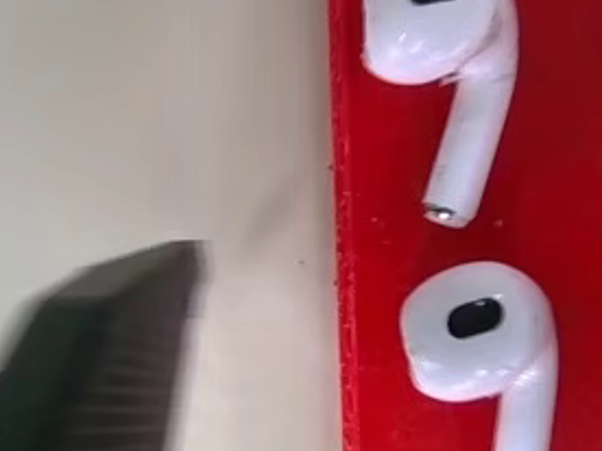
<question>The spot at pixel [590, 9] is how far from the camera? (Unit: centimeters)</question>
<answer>About 11.0 centimeters</answer>
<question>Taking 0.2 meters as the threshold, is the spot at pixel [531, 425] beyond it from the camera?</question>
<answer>No</answer>
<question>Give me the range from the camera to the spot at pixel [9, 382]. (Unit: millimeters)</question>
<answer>About 71 millimeters</answer>
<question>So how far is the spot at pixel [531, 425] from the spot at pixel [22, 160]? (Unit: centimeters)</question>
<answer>About 7.6 centimeters</answer>
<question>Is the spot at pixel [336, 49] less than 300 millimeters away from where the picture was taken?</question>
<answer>Yes</answer>
